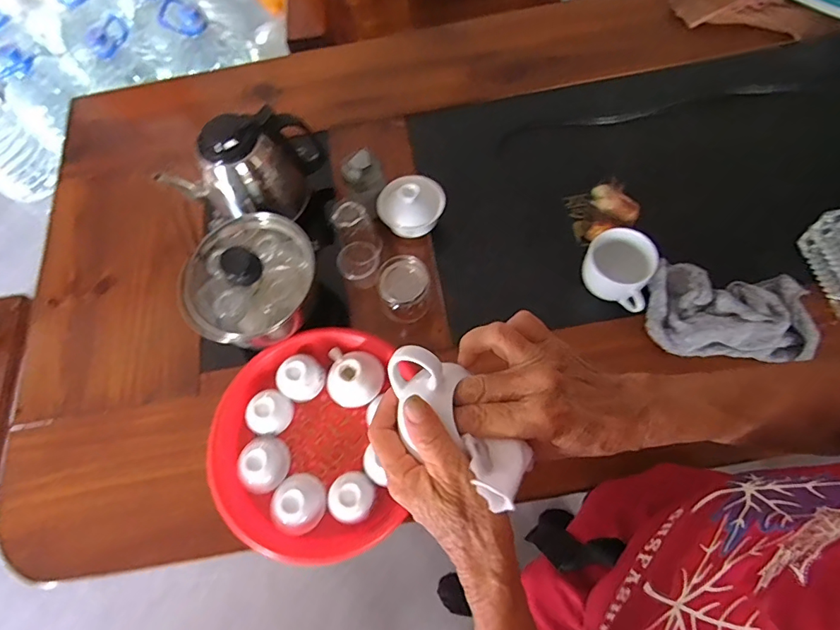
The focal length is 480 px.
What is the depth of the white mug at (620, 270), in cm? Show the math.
Edges: (632, 228), (608, 301)
Real size ~ 9.4 cm
Size in pixels = sqrt((632 - 608)**2 + (301 - 228)**2) = 77 px
Depth = focal length * real size / size in pixels = 480 * 9.4 / 77 = 58.6 cm
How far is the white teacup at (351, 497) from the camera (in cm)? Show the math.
Edges: (352, 471), (352, 524)
Real size ~ 5.9 cm
Size in pixels = 524 - 471 = 53 px
Depth = focal length * real size / size in pixels = 480 * 5.9 / 53 = 53.4 cm
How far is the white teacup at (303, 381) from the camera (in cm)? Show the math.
Edges: (275, 378), (325, 378)
Real size ~ 6.1 cm
Size in pixels = 325 - 275 = 50 px
Depth = focal length * real size / size in pixels = 480 * 6.1 / 50 = 58.6 cm
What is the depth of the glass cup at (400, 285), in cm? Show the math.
Edges: (404, 254), (404, 323)
Real size ~ 8.7 cm
Size in pixels = 323 - 254 = 69 px
Depth = focal length * real size / size in pixels = 480 * 8.7 / 69 = 60.5 cm
